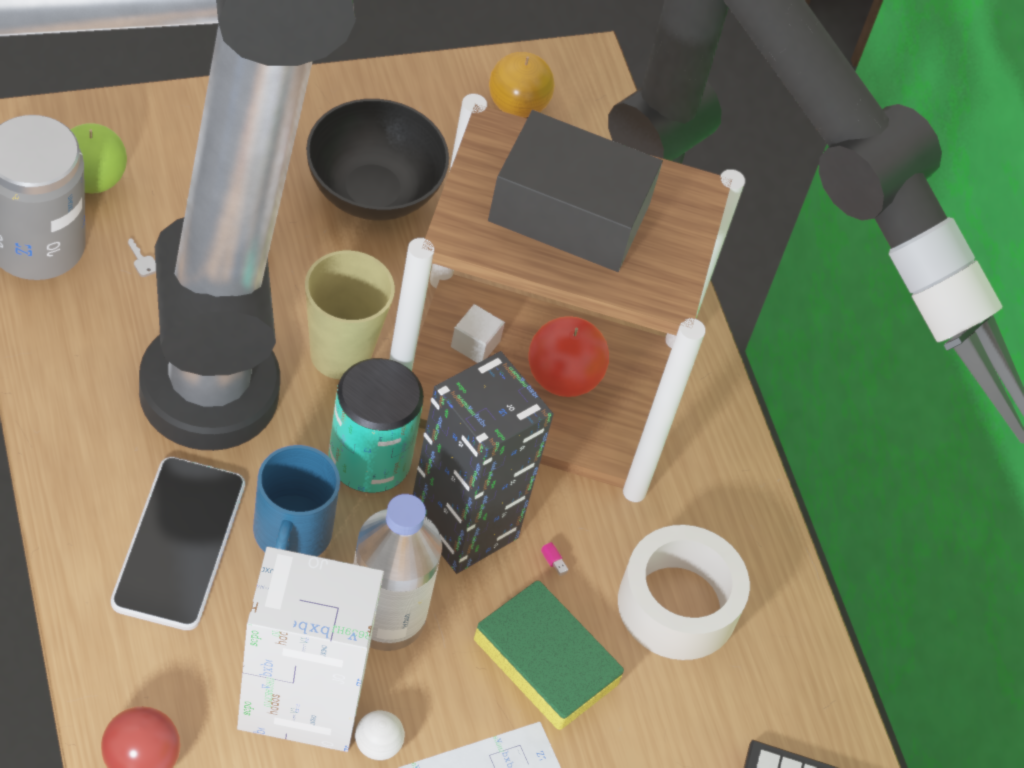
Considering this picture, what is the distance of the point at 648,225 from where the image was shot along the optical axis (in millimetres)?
1880

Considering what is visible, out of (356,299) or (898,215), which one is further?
(356,299)

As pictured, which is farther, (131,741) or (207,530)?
(207,530)

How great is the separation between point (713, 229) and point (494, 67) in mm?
439

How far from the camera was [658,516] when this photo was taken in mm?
2023

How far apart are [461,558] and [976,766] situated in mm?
837

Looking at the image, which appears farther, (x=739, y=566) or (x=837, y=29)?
(x=837, y=29)

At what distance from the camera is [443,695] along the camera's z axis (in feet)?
6.214

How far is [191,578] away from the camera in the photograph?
1913mm

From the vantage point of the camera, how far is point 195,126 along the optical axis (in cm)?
219.9

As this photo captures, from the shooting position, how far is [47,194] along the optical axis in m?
1.974

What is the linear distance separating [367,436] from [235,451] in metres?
0.148

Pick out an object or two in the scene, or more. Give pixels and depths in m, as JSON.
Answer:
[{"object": "block", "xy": [477, 334], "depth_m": 2.047}, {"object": "jar", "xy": [40, 198], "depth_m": 1.972}]

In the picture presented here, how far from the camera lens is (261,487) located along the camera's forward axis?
1887 millimetres

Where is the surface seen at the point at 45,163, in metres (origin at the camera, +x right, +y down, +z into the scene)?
(-0.407, -0.192, 1.972)

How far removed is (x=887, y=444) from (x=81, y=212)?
1021 mm

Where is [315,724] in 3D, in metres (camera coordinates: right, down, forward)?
(-0.158, 0.274, 1.820)

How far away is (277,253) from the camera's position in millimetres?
2127
